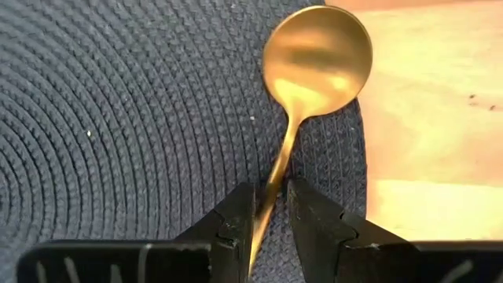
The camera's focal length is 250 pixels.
> Tell me whether the hand should shift up or down, as the wrist camera sees it, to point at the gold spoon near (310, 71).
Up.
> Is the gold spoon near (310, 71) left or right of the gripper, and by how much?
Right 0.6 in.
> if the hand moves 0.9 in straight ahead, does it still fall short of the gold spoon near (310, 71)
No.
